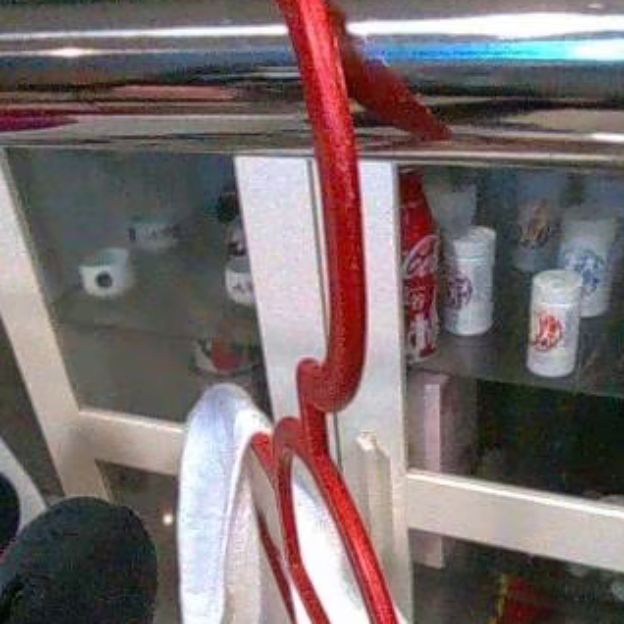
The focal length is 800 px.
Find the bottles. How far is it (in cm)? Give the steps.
Position in the image: (564, 299)
Opposite edges: (550, 378), (557, 270)
Span in the image = sqrt((557 - 550)**2 + (378 - 270)**2) = 108 px
True span ~ 9.3 cm
Distance from the camera = focal length * true span / span in the image = 800 * 9.3 / 108 = 68.9 cm
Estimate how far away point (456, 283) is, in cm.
69.7
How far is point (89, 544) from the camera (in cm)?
8.7
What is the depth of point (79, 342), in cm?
84.4
